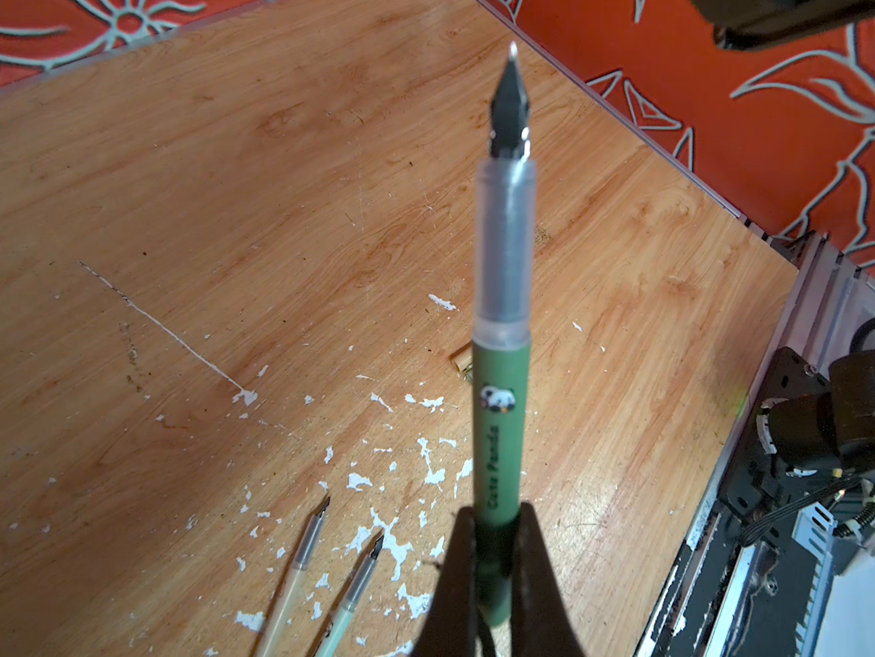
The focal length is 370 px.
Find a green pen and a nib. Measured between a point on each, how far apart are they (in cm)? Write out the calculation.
Green pen: pixel (500, 331), depth ≈ 6.9 cm
Nib: pixel (511, 110), depth ≈ 5.9 cm
Difference across the image ≈ 3.3 cm
Depth difference = 6.9 - 5.9 = 1.0 cm
Distance = √(difference across the image² + depth difference²) = √(3.3² + 1.0²) = 3.4 cm
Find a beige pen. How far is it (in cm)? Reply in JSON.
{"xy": [272, 632], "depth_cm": 23.9}
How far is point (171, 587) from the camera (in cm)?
24.2
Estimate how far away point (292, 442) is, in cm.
28.9
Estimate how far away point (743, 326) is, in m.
0.43
